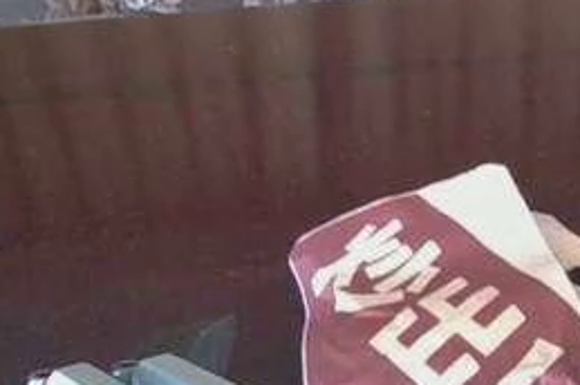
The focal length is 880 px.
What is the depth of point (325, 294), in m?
0.269
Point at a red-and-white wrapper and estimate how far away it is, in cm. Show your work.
Pixel: (440, 298)
Endpoints: (308, 312), (570, 283)
Span in the image = √((570 - 308)² + (312 - 283)²) = 264 px
True span ≈ 8.0 cm
Depth = focal length × true span / span in the image = 880 × 8.0 / 264 = 26.7 cm
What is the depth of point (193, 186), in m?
0.318
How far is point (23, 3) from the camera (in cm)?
131.2
